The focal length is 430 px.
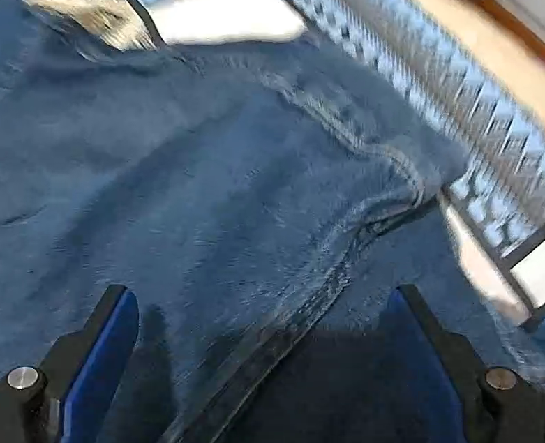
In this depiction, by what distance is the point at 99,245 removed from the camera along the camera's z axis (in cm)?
18.5

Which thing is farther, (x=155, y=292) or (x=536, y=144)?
(x=536, y=144)

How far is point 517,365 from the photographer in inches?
6.20

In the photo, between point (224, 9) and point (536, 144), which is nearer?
point (536, 144)

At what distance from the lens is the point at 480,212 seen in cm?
21.3

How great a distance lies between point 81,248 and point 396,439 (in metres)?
0.159

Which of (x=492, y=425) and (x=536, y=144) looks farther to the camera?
(x=536, y=144)

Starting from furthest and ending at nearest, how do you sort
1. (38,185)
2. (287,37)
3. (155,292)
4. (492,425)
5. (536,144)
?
(287,37), (536,144), (38,185), (155,292), (492,425)

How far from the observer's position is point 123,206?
19.4 cm

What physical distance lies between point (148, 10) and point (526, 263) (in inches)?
12.14

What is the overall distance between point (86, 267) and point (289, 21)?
0.676ft

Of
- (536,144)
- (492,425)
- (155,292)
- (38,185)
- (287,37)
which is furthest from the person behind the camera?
(287,37)

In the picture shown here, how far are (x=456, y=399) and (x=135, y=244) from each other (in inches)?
5.84

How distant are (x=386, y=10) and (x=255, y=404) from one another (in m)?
0.266

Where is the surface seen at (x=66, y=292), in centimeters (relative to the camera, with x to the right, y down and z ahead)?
(-9.2, 3.4, 17.7)

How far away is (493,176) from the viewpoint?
22.0cm

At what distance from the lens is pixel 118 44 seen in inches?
10.31

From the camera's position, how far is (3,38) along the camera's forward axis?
0.203 metres

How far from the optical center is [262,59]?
24.7 centimetres

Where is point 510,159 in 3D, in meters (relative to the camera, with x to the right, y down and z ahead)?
(0.140, -0.034, 0.223)

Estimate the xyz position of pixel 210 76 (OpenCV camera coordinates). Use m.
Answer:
(-0.036, -0.084, 0.238)

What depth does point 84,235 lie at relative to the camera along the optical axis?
0.616 ft

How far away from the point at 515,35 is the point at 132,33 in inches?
45.72
